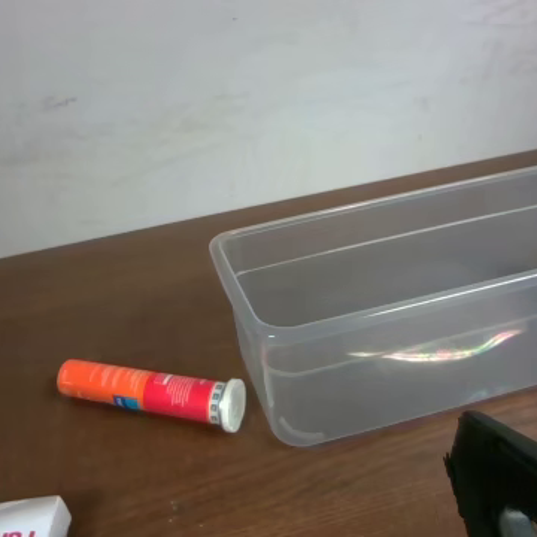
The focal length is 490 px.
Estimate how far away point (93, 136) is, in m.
0.578
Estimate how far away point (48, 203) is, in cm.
60.4
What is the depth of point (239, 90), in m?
0.588
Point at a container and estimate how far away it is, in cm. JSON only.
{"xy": [427, 299], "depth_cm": 26.6}
